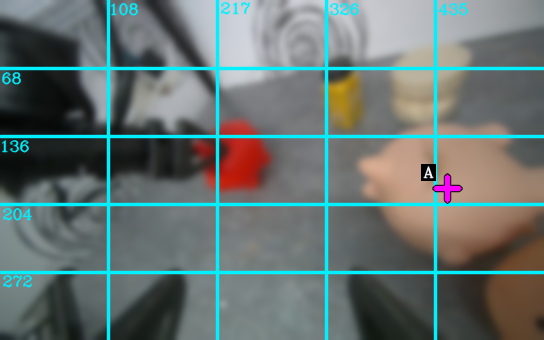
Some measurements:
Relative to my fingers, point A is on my right.
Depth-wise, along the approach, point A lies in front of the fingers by 5.9 centimetres.
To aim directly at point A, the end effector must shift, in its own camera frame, up.
